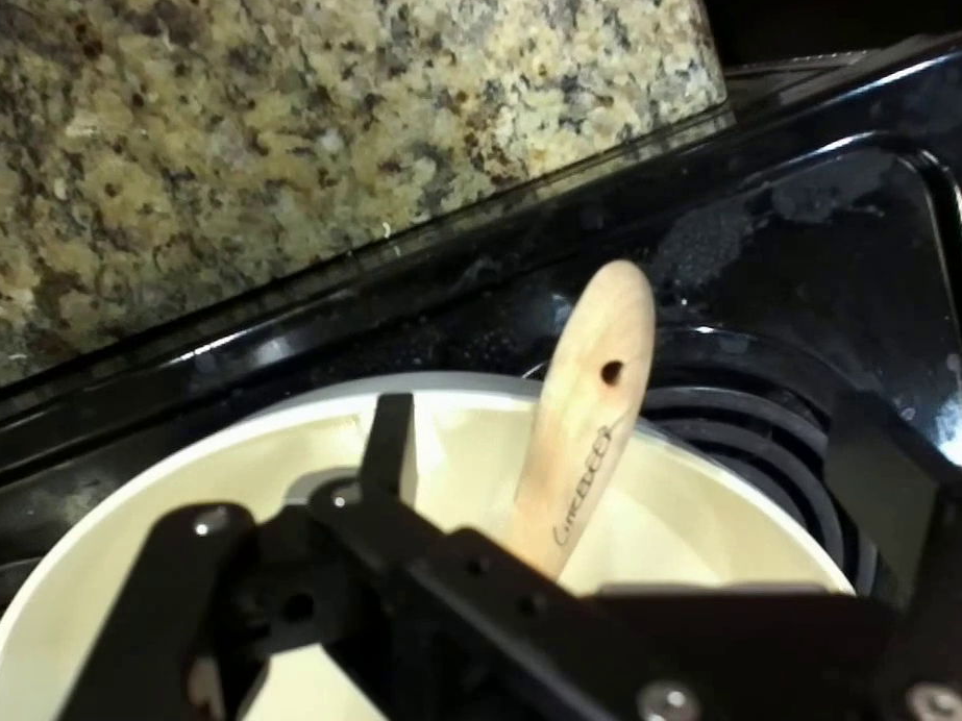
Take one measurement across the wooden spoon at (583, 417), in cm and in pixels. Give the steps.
Real span: about 2.3 cm
Opposite edges: (538, 402), (631, 434)
Span in the image = sqrt((631 - 538)^2 + (434 - 402)^2) = 98 px
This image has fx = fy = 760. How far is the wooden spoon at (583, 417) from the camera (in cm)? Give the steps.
Distance = focal length * real span / span in the image = 760 * 2.3 / 98 = 17.8 cm
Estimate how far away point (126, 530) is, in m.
0.211
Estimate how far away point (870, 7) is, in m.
0.603
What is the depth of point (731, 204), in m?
0.246
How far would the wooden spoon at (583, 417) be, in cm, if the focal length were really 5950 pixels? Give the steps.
Distance = focal length * real span / span in the image = 5950 * 2.3 / 98 = 139.6 cm
